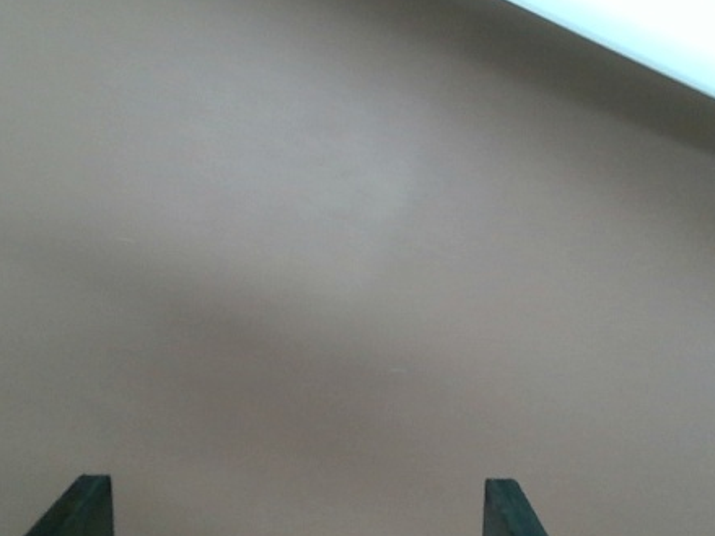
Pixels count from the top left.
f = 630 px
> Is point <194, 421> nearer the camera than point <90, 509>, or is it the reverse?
point <90, 509>
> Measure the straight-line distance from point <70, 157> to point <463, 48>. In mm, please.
about 368 millimeters
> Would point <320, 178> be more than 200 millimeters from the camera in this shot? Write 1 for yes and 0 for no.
1
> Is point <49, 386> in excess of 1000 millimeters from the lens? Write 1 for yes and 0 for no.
0
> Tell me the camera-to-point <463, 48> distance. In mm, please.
about 579 millimeters
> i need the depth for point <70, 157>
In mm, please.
about 548 millimeters
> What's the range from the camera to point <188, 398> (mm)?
about 581 millimeters
